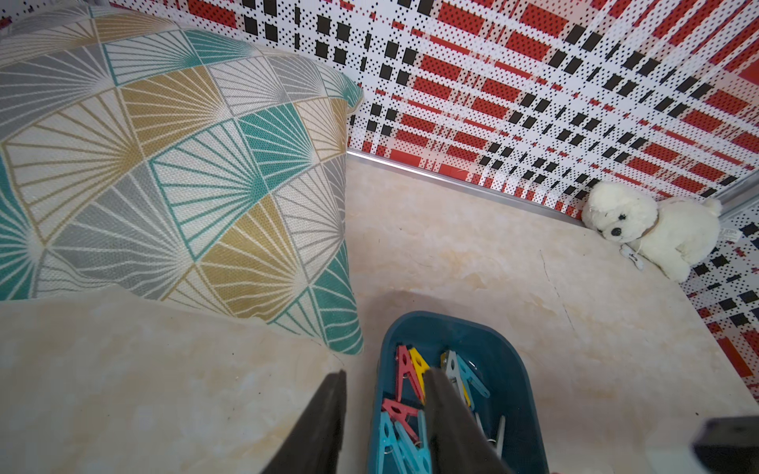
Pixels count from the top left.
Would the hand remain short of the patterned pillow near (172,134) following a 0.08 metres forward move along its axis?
yes

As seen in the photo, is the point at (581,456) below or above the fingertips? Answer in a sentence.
In the photo, the point at (581,456) is below the fingertips.

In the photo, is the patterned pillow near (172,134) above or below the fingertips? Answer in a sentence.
In the photo, the patterned pillow near (172,134) is above the fingertips.

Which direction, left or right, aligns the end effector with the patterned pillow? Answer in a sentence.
I'd say left.

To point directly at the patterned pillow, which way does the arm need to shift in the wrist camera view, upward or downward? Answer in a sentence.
The gripper should go up.

